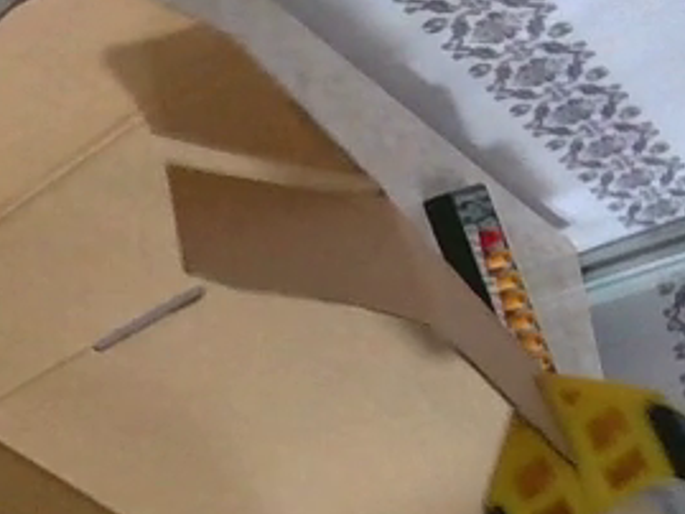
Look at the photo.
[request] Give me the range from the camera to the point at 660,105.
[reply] 75 cm
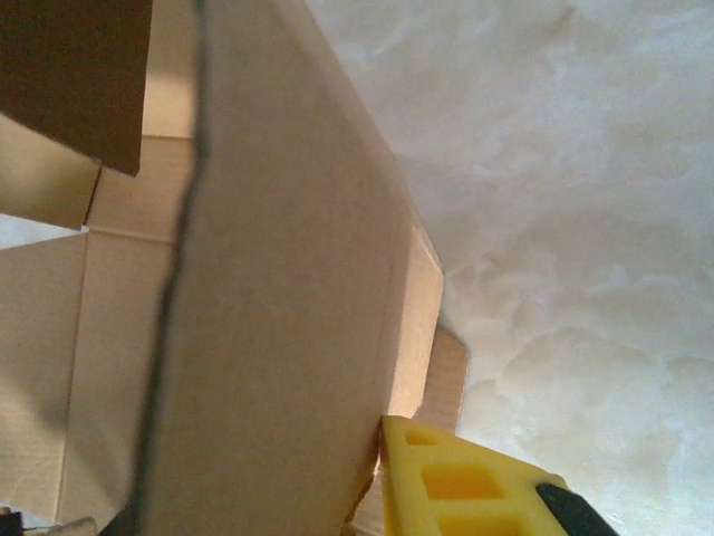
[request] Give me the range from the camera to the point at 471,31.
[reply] 16 cm
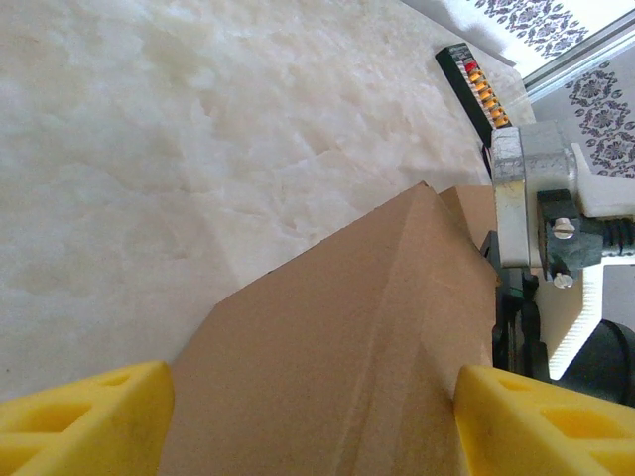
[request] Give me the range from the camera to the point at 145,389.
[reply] 8 cm
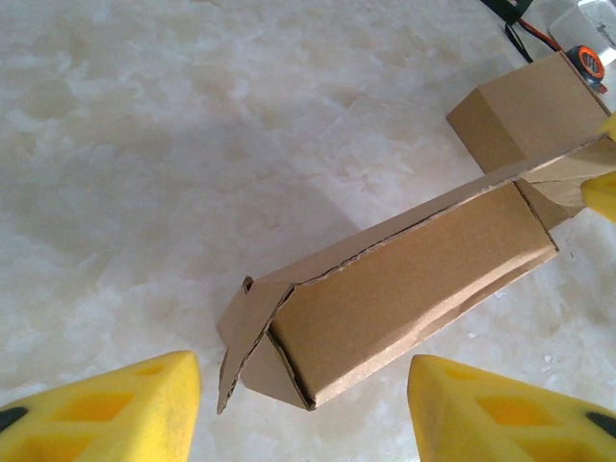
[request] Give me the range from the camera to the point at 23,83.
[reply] 29 cm
